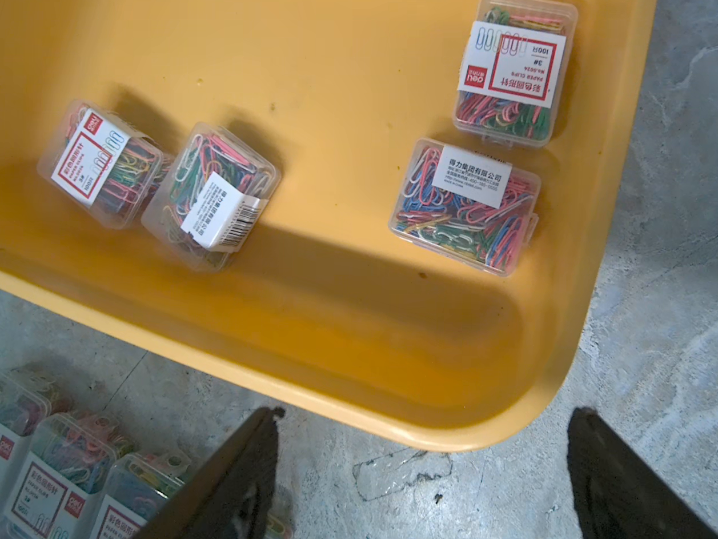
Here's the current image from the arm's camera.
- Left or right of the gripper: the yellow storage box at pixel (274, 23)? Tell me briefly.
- I'd say left.
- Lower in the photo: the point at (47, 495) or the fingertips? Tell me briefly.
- In the photo, the point at (47, 495) appears lower than the fingertips.
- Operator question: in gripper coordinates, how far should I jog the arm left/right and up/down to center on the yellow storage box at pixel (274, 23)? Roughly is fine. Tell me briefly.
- Shift 0.09 m left and 0.08 m up.
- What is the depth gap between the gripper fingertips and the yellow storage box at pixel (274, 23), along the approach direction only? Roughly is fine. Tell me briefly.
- 0.21 m more.
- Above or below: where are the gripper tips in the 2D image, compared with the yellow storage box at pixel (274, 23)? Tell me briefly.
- In the 2D image, the gripper tips are below the yellow storage box at pixel (274, 23).
